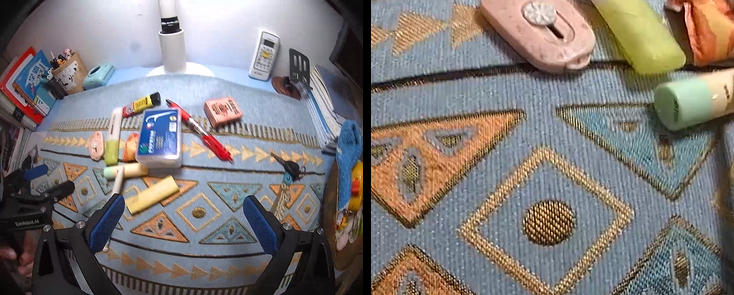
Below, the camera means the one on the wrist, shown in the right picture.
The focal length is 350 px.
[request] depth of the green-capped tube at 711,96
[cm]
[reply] Approximately 12.8 cm.
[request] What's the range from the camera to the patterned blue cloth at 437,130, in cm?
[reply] Depth: 12.7 cm.
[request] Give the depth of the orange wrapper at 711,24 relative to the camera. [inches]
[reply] 5.7 in, roughly.
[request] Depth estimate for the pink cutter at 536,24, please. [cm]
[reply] Its depth is about 13.8 cm.
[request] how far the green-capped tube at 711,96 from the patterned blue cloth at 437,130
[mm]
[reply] 109 mm
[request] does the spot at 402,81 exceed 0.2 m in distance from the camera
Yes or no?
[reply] No.
